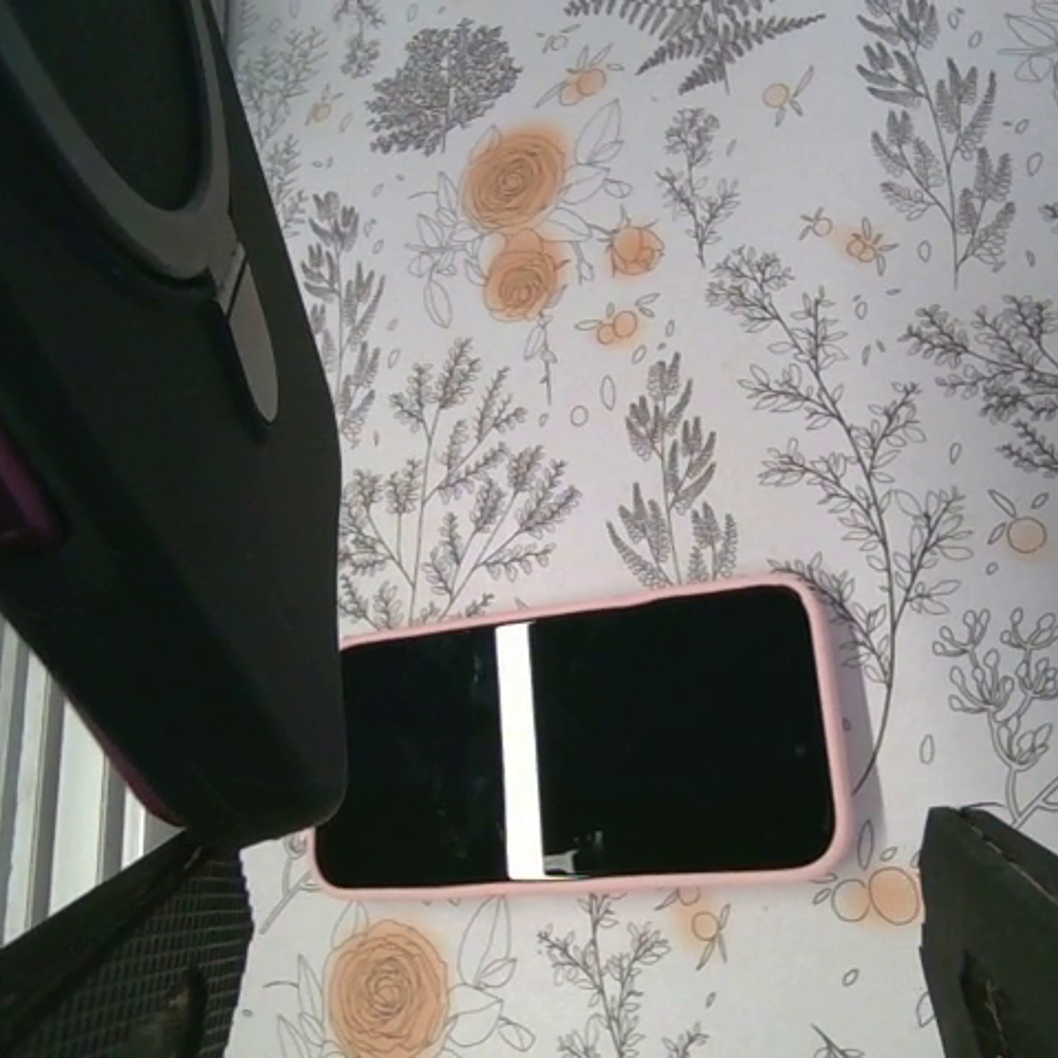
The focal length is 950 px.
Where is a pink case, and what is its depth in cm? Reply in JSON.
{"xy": [772, 578], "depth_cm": 24.2}
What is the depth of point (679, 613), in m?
0.248
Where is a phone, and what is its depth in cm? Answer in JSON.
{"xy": [598, 739], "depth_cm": 24.8}
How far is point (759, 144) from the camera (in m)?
0.293
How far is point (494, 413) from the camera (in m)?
0.302
